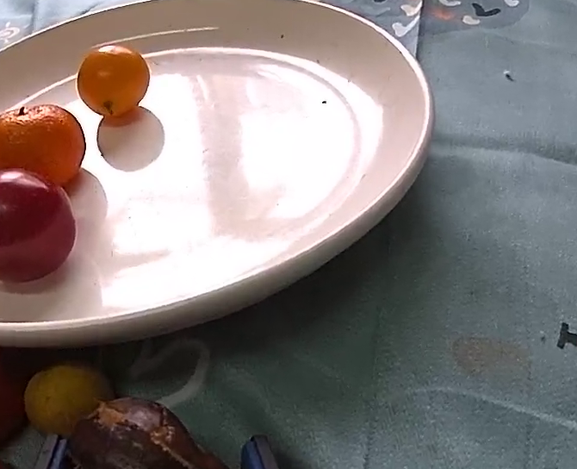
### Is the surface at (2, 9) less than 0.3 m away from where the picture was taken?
No

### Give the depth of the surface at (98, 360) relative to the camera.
Around 0.151 m

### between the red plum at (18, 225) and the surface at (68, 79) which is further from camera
The surface at (68, 79)

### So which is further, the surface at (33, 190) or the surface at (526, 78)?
The surface at (526, 78)

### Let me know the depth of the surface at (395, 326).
Around 0.157 m

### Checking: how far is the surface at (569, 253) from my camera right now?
Around 0.170 m

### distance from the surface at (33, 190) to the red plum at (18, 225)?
Around 0.013 m

